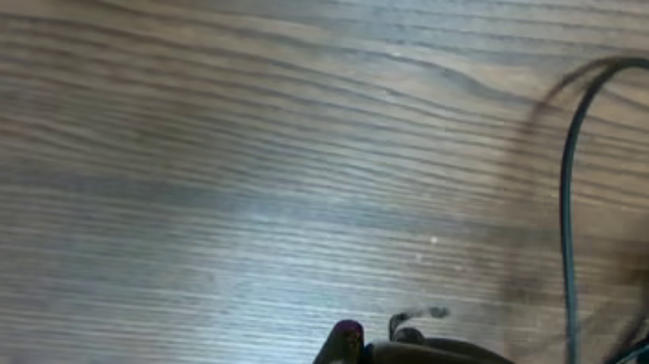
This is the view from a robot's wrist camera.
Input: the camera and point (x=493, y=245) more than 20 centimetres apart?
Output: yes
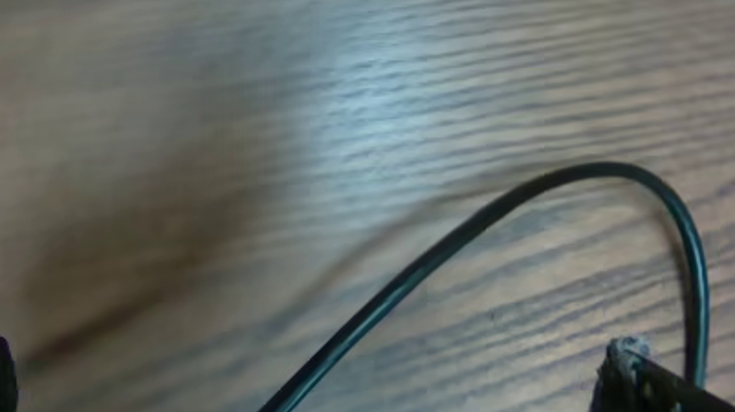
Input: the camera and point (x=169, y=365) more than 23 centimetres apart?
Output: no
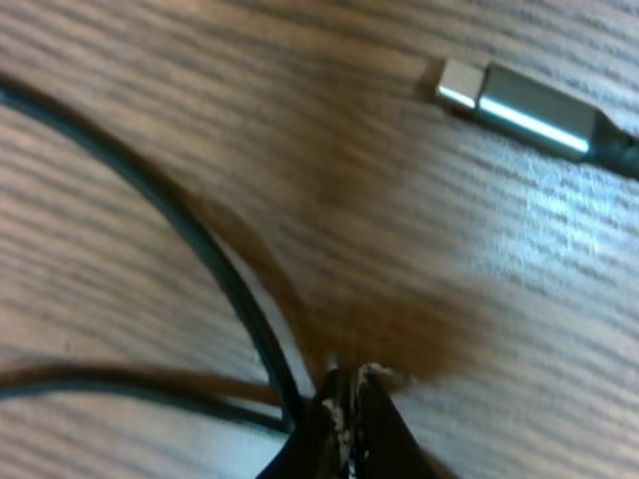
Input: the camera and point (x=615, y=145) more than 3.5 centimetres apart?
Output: yes
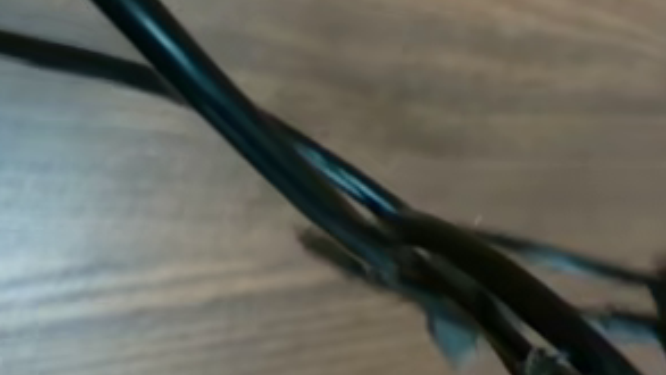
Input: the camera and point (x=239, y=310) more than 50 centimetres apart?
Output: no
